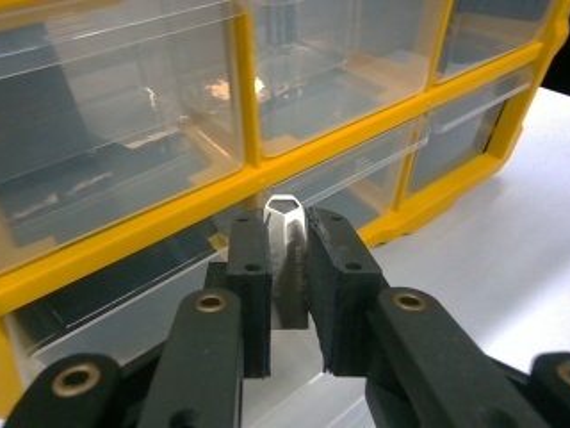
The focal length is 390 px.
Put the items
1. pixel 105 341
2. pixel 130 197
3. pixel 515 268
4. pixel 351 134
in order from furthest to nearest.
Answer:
1. pixel 515 268
2. pixel 351 134
3. pixel 105 341
4. pixel 130 197

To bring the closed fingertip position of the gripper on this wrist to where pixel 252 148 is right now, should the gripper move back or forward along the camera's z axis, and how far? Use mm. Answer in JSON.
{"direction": "forward", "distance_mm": 61}

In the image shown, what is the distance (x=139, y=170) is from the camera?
0.149m

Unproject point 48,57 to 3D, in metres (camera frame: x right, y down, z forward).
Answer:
(-0.062, -0.041, 0.097)

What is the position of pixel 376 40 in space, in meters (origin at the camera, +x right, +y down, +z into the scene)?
(0.044, -0.085, 0.192)

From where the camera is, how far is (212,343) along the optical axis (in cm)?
6.0

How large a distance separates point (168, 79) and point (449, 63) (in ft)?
0.561

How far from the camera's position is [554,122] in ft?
1.411

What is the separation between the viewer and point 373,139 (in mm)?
220

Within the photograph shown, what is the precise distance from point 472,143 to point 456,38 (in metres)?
0.125

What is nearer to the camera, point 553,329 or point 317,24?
point 317,24

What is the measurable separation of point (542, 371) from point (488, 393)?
0.58 inches

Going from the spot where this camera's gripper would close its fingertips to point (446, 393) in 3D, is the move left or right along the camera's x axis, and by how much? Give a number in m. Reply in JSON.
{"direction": "right", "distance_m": 0.020}

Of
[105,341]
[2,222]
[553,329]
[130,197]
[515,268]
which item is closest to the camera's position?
[2,222]

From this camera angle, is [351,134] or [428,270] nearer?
[351,134]

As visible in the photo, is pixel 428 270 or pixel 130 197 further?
pixel 428 270

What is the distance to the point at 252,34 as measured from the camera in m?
0.143

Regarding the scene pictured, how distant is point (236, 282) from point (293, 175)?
127 mm

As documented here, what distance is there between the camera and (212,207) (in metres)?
0.172

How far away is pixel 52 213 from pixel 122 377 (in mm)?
98

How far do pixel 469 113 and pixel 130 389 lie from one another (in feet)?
0.870

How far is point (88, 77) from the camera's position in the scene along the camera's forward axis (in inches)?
4.75

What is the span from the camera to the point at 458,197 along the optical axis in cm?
32.9

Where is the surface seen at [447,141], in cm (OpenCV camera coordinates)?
(12.2, -5.4, 30.0)

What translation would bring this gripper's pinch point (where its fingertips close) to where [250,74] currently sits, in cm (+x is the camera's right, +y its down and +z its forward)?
(-1.4, -6.2, 3.7)

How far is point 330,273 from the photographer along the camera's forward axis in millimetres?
79

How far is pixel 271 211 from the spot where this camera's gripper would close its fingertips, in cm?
2.2
